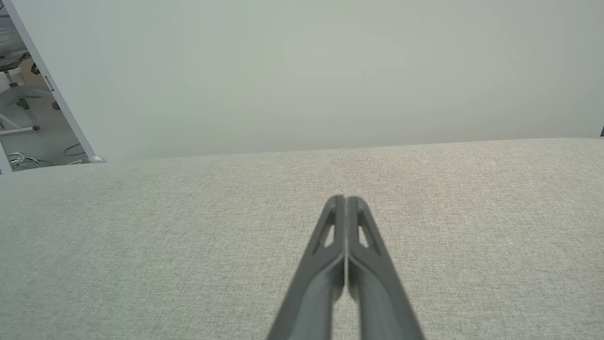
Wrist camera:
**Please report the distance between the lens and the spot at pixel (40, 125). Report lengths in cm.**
221.2 centimetres, roughly.

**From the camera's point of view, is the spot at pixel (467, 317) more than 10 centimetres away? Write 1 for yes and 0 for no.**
1

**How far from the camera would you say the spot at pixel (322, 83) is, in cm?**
The depth is 61.9 centimetres.

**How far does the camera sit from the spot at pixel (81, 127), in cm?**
Estimated at 84.6 centimetres.

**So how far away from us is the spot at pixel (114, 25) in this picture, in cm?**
Depth: 67.0 centimetres.

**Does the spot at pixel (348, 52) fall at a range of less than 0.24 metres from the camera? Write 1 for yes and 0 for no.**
0

